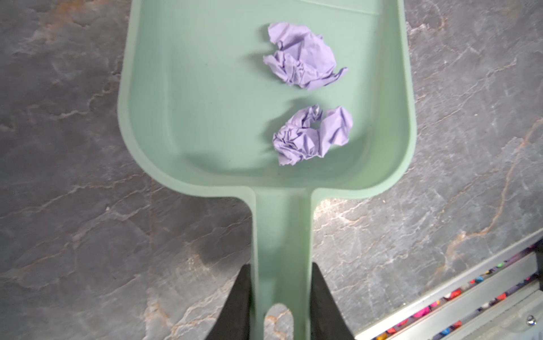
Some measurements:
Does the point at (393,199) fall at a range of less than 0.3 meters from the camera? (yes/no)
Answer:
yes
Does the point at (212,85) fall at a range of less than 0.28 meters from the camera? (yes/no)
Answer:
yes
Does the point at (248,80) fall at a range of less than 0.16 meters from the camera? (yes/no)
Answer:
yes
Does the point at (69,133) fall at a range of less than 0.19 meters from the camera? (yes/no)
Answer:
yes
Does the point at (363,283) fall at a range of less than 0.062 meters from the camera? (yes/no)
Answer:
no
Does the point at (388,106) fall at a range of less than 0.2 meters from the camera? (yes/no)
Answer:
yes
